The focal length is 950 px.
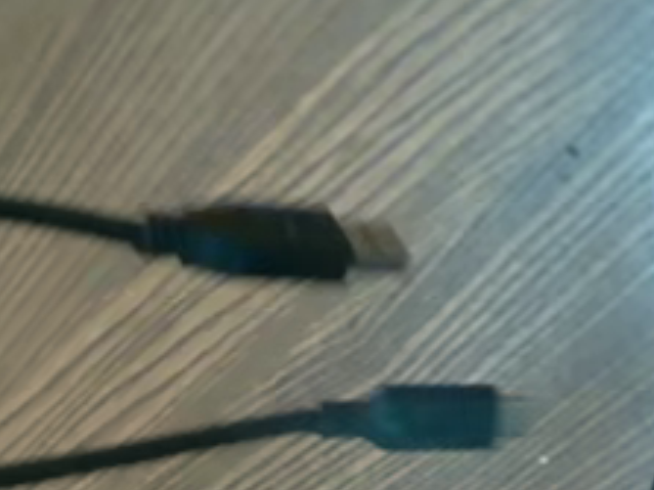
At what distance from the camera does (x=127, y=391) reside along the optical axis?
0.37 m

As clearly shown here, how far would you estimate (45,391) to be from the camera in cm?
39.8

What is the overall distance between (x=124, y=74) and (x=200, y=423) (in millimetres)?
143

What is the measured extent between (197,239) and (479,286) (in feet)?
0.37

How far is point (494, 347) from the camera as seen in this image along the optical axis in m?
0.29

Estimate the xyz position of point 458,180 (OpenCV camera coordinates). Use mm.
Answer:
(40, -20, 298)

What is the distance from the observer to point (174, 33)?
1.209 feet

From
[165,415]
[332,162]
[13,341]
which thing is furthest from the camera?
[13,341]

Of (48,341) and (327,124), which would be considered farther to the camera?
(48,341)

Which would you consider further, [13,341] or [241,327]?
[13,341]

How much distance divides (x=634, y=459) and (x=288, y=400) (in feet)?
0.38

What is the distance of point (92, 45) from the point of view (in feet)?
1.29

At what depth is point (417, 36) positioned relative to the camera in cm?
30.8

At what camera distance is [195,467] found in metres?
0.35

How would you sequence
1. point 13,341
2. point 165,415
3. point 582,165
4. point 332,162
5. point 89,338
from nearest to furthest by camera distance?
point 582,165 → point 332,162 → point 165,415 → point 89,338 → point 13,341

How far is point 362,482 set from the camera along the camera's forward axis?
31.3 cm

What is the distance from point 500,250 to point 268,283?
0.285 feet

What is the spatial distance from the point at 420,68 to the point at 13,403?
230 millimetres

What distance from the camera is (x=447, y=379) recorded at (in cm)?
29.8

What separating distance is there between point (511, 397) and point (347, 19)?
13.5 cm

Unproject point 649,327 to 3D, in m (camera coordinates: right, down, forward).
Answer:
(0.087, 0.022, 0.266)

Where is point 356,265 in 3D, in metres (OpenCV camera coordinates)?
(0.009, 0.006, 0.317)

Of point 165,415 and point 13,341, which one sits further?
point 13,341
